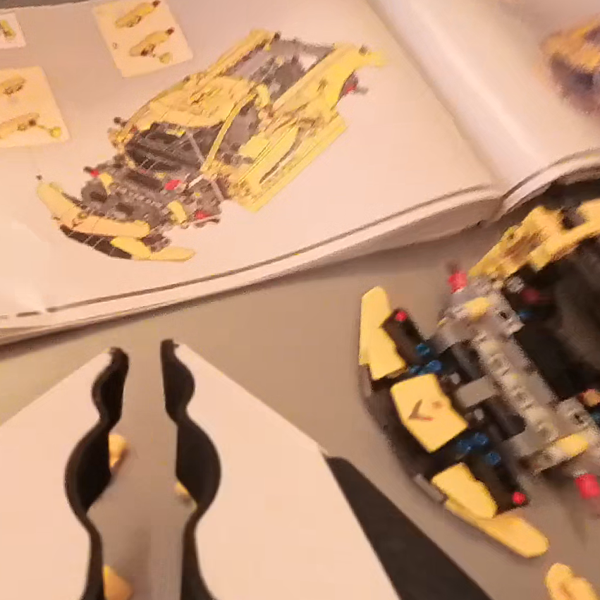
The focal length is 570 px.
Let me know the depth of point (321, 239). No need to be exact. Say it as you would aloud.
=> Twenty-eight centimetres.
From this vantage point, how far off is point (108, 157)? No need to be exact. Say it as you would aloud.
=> Twenty-seven centimetres.
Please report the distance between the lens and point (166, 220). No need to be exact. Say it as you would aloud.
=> Twenty-six centimetres.
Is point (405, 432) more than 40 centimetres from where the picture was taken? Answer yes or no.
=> No.
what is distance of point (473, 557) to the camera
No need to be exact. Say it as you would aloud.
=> Twenty-three centimetres.
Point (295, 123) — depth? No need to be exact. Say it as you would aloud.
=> Thirty centimetres.
